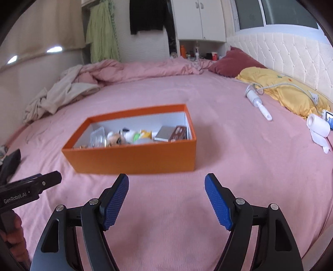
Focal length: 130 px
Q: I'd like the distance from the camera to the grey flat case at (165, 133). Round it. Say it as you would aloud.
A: Twenty-six centimetres
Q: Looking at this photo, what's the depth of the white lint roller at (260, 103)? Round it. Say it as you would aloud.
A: Thirty-six centimetres
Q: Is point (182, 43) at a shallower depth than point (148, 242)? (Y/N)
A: N
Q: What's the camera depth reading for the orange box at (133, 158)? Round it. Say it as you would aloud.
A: Eighteen centimetres
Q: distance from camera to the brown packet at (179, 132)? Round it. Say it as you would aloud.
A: Twenty-three centimetres
